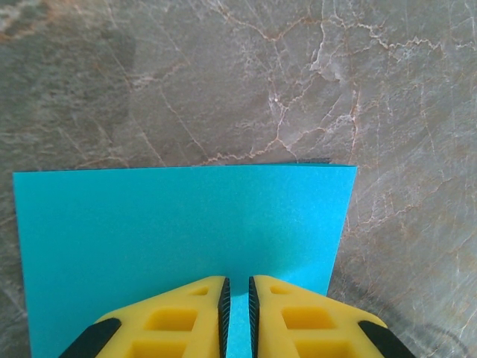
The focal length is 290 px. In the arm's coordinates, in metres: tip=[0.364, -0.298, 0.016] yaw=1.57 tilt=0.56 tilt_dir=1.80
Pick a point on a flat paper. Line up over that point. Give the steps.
Flat paper: at (179, 223)
Where the gripper would land: (238, 288)
Error right in the image ≈ -0.017 m
Error up in the image ≈ 0.027 m
Image right, in the arm's axes = (cos(yaw), sin(yaw)) = (cos(1.57), sin(1.57)) = (0.001, 1.000)
Image up, in the arm's axes = (-sin(yaw), cos(yaw)) = (-1.000, 0.001)
Move = error right × image right + error up × image up = -0.017 × (0.001, 1.000) + 0.027 × (-1.000, 0.001) = (-0.027, -0.017) m
Target = tip + move = (0.364, -0.298) + (-0.027, -0.017) = (0.337, -0.315) m
Distance to move = √((-0.027)² + (-0.017)²) = 0.032 m
Lined up before the move (within 0.02 m)? 0.032 ≥ 0.02, so no
